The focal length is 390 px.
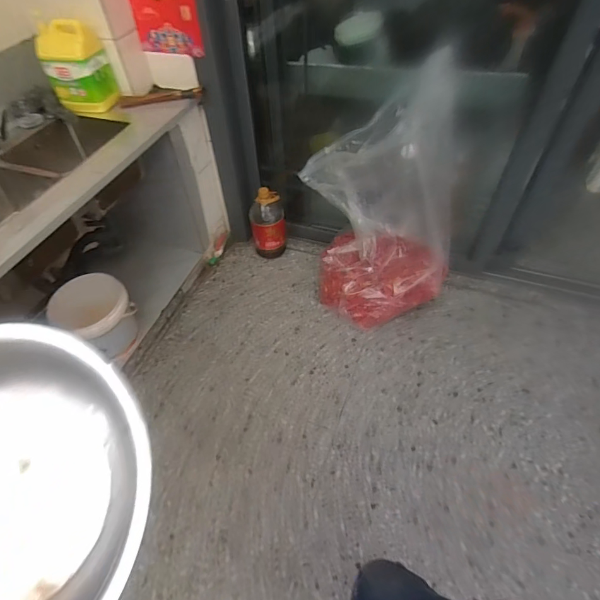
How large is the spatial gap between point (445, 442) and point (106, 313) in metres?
1.282

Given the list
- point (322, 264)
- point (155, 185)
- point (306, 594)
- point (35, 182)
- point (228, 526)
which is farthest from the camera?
point (322, 264)

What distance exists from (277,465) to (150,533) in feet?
1.430

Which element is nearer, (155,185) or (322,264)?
(155,185)

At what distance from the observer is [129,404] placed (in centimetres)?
39.8

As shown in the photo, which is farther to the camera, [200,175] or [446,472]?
[200,175]

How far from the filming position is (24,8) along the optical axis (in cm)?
132.7

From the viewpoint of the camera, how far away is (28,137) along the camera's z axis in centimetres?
135.2

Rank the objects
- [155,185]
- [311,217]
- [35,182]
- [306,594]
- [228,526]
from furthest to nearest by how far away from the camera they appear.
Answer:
[311,217] > [155,185] > [35,182] > [228,526] > [306,594]

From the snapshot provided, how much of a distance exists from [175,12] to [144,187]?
624 millimetres

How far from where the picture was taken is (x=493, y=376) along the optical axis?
156.6 cm

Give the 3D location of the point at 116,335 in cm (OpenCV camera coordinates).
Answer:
(-71.9, 13.9, 147.8)

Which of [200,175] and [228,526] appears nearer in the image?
[228,526]

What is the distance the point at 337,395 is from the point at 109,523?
1.111 metres

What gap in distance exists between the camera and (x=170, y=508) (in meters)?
1.228

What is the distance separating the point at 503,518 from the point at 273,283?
4.095 ft

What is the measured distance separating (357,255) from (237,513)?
42.70 inches

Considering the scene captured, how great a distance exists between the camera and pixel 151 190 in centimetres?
154.7

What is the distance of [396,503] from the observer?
4.087 ft

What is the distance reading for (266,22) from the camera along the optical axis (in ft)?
4.826

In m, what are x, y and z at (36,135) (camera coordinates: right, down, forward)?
(-0.983, -0.613, 1.382)

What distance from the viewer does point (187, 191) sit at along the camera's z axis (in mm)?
1646

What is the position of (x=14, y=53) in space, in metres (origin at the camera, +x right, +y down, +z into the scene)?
(-1.001, -0.865, 1.289)
